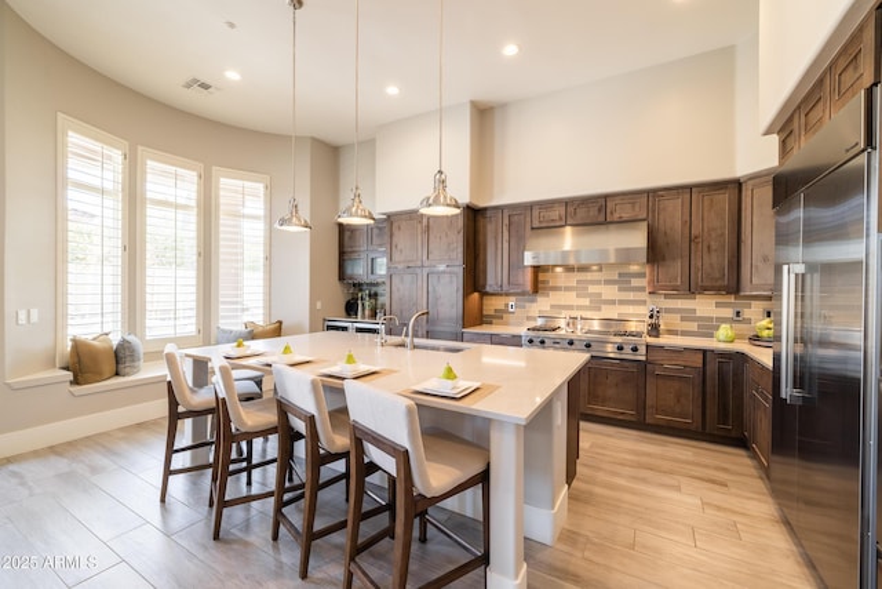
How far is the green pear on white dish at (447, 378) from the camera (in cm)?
180.1
